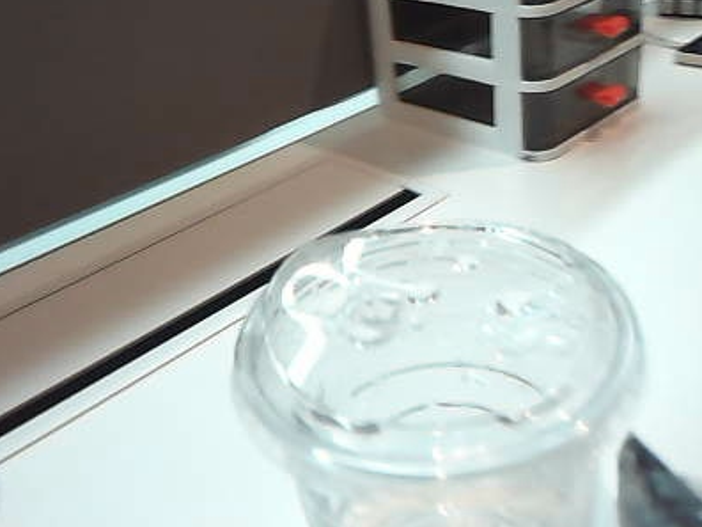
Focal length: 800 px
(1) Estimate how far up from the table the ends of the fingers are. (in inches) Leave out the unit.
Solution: 6.5
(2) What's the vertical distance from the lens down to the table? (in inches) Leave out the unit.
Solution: 9.3
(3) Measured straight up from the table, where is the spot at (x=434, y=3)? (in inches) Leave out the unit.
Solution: 3.8
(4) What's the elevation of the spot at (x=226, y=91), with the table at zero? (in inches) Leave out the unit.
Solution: 2.4
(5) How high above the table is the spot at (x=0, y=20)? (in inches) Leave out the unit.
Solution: 5.6
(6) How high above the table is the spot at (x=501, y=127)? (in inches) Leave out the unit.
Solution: 0.7
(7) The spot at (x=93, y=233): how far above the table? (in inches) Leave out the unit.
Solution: 0.0
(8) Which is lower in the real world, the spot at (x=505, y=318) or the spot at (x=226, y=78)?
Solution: spot at (x=226, y=78)
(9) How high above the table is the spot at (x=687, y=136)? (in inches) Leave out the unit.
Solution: 0.0
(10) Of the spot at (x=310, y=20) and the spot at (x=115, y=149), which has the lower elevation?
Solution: spot at (x=115, y=149)
